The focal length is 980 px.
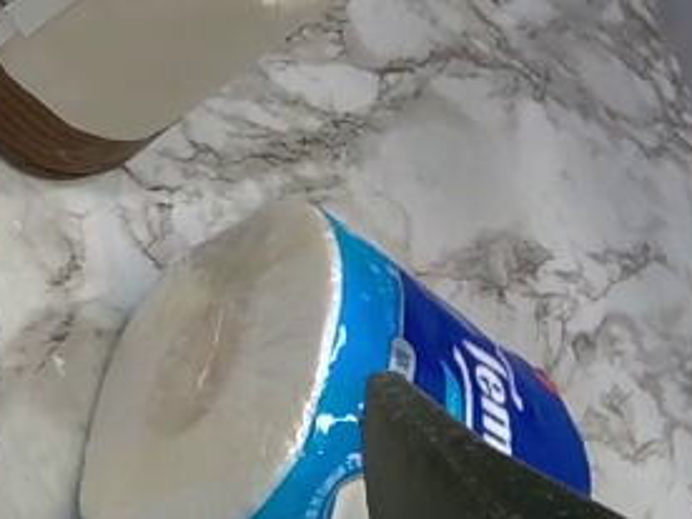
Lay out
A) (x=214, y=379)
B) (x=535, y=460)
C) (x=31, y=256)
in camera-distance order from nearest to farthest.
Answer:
1. (x=214, y=379)
2. (x=535, y=460)
3. (x=31, y=256)

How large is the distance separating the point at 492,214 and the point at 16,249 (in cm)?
28.5

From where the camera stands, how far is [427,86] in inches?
20.28

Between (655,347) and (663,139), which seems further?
(663,139)

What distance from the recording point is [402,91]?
0.497 m

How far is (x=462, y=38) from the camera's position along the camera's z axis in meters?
0.562

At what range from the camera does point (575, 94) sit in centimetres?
64.7

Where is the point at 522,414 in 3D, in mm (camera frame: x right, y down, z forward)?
(48, 43, 280)

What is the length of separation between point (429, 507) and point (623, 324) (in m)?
0.509

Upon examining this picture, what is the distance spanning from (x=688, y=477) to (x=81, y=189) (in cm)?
40.8

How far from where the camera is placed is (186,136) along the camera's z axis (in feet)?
1.219

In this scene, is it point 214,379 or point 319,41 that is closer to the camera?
point 214,379

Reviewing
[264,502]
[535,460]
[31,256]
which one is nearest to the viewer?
[264,502]

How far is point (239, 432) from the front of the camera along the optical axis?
0.234m

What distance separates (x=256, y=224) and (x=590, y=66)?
46.1 centimetres

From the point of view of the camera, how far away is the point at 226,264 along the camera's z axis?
0.913 ft

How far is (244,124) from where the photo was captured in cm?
39.9

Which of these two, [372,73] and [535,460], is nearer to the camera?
[535,460]

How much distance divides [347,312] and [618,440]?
1.105 feet

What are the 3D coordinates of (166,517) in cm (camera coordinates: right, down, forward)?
(-4.4, 6.4, 23.9)

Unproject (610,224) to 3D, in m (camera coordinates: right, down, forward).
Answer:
(0.157, -0.021, 0.618)

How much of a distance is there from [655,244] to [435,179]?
8.99 inches

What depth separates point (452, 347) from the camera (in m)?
0.269
